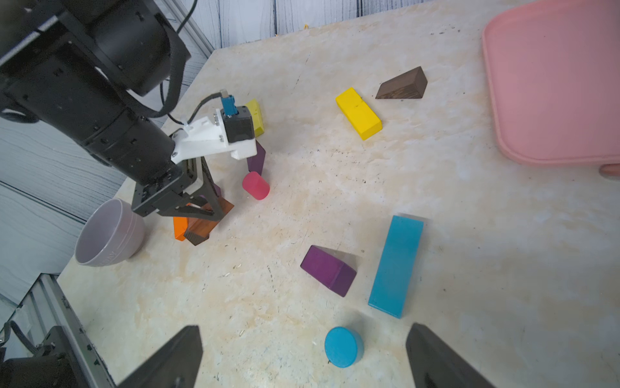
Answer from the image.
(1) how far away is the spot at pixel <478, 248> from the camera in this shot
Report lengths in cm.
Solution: 19.8 centimetres.
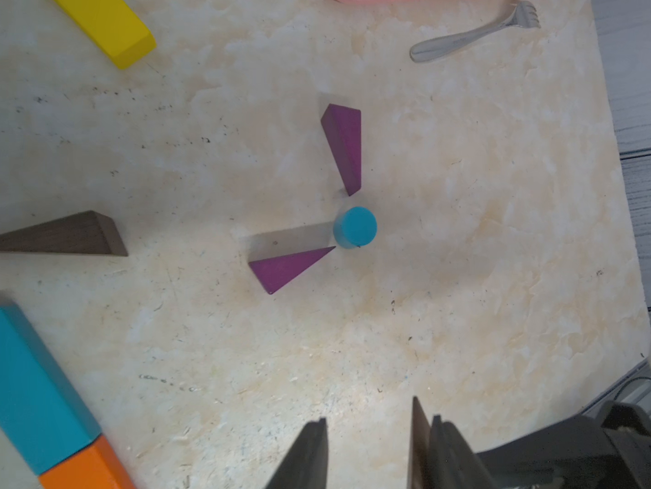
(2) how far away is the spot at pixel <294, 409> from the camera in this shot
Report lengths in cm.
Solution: 24.8 centimetres.
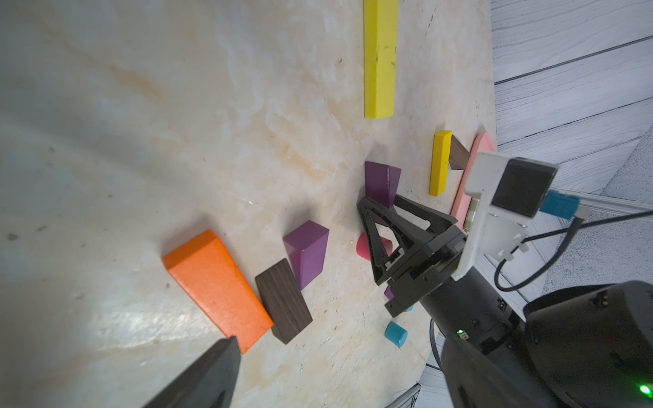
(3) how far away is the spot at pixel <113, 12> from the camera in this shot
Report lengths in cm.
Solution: 9.1 centimetres.
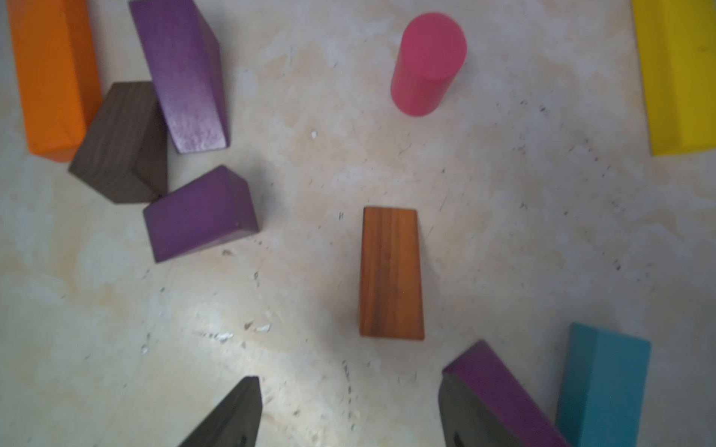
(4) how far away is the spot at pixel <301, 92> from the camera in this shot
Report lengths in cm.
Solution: 14.7 centimetres.
